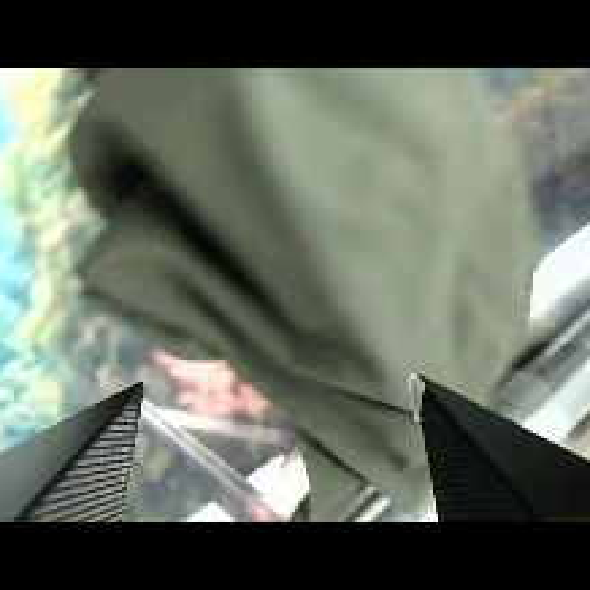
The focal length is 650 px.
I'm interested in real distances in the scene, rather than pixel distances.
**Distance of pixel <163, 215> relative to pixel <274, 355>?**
From pixel <274, 355> to pixel <163, 215> it is 9.3 cm.

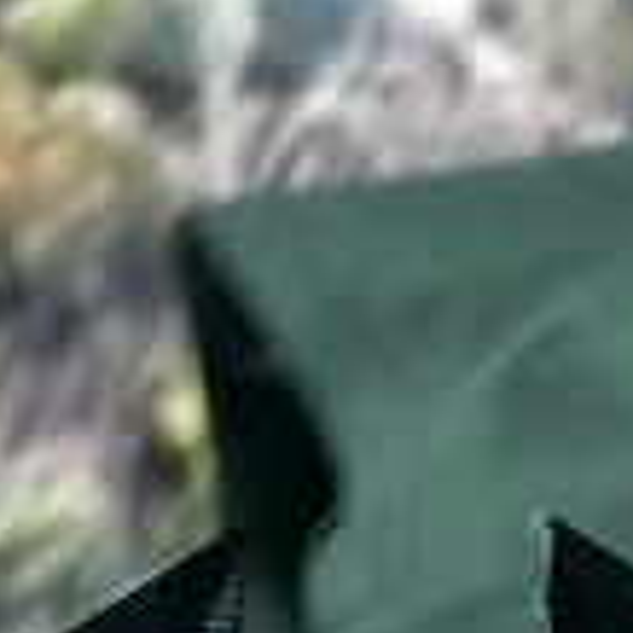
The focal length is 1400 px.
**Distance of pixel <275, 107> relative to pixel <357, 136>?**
From pixel <357, 136> to pixel <275, 107> it is 1.5 cm.

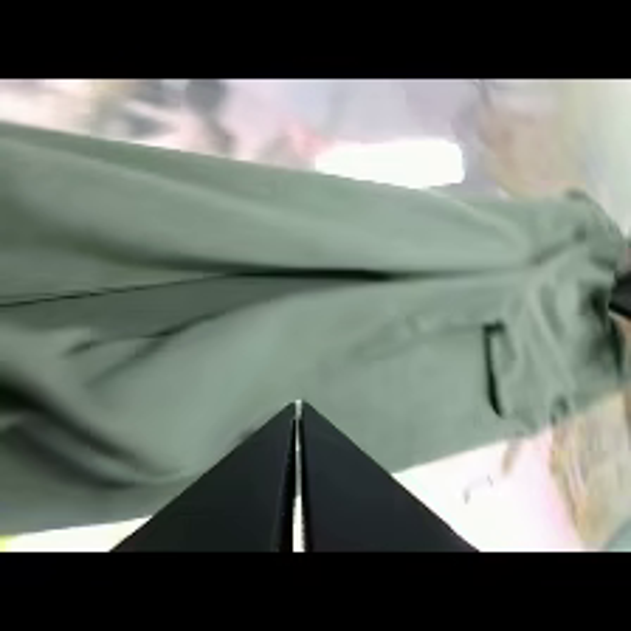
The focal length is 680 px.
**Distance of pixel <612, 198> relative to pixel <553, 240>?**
From pixel <553, 240> to pixel <612, 198> it is 14.6 cm.

